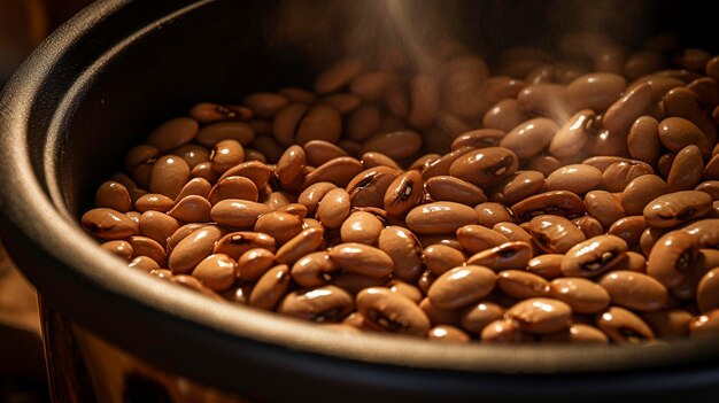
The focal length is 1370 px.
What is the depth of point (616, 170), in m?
0.298
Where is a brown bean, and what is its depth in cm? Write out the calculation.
Position in the image: (318, 304)
Edge pixels: (277, 308), (353, 303)
Size in the image = sqrt((353 - 277)**2 + (308 - 303)**2) = 76 px
True size ~ 1.4 cm
Distance from the camera = focal length * true size / size in the image = 1370 * 1.4 / 76 = 25.2 cm
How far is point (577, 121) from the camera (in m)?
0.312
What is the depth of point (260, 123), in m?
0.331
